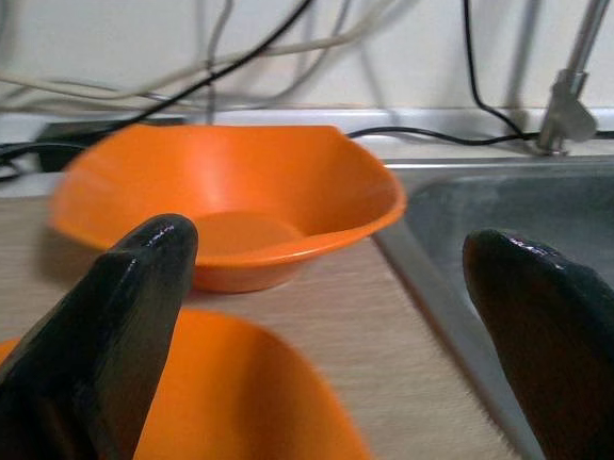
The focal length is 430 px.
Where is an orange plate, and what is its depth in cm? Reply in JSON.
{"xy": [240, 396], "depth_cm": 16.6}
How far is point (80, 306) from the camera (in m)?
0.064
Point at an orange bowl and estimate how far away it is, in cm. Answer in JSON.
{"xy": [275, 196], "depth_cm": 32.1}
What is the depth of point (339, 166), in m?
0.305
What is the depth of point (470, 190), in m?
0.433
